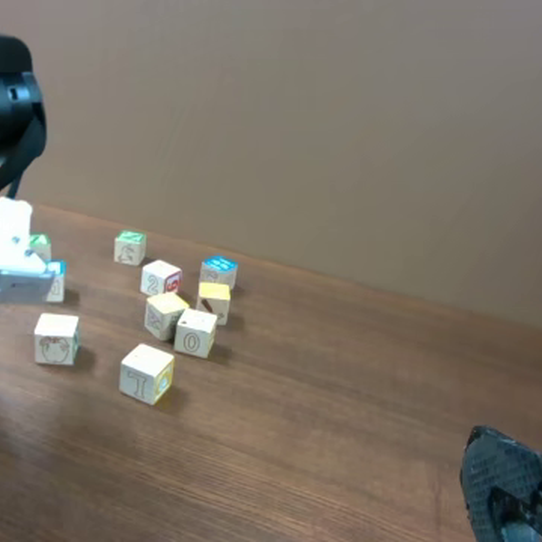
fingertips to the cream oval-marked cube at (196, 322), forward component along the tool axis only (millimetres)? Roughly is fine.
294 mm forward.
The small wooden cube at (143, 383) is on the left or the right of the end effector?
Hmm, left.
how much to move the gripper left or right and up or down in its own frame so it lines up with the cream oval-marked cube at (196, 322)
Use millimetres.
To center the cream oval-marked cube at (196, 322) on the tool axis, the gripper moves 29 mm to the left and 146 mm down.
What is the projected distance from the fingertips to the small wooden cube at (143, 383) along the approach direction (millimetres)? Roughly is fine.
The small wooden cube at (143, 383) is 220 mm ahead.
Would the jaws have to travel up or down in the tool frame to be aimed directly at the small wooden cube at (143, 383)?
To aim directly at the small wooden cube at (143, 383), the end effector must shift, in its own frame, down.
